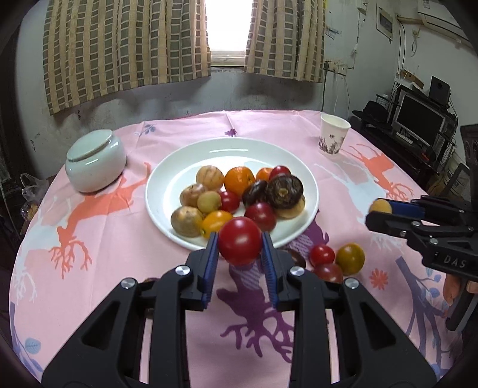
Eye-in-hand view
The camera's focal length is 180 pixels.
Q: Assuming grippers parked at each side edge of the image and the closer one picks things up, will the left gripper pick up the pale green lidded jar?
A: yes
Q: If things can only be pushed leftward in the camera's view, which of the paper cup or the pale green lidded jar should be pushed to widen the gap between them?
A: the pale green lidded jar
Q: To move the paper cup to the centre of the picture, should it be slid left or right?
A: left
